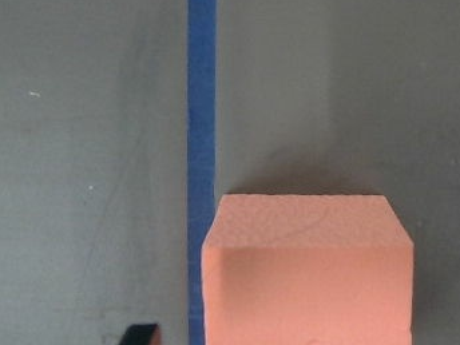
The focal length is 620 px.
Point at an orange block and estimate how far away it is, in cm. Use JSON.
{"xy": [308, 276], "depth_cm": 16.7}
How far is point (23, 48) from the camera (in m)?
0.217
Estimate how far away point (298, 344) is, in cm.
16.8
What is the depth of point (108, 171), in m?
0.222
